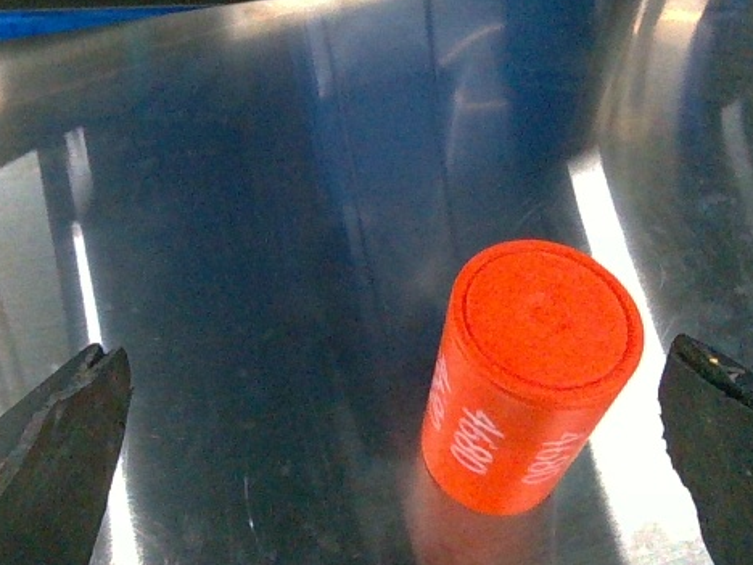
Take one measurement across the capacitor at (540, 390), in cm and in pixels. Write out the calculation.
Physical size: about 4.2 cm
Edges: (444, 326), (594, 426)
Apparent size = sqrt((594 - 444)^2 + (426 - 326)^2) = 180 px
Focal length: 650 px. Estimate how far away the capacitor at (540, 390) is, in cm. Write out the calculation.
Depth = focal length * physical size / apparent size = 650 * 4.2 / 180 = 15.2 cm
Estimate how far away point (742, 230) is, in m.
0.304
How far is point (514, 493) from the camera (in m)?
0.184
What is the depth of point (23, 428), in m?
0.076
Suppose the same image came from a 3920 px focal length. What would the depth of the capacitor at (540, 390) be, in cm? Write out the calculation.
Depth = focal length * physical size / apparent size = 3920 * 4.2 / 180 = 91.5 cm
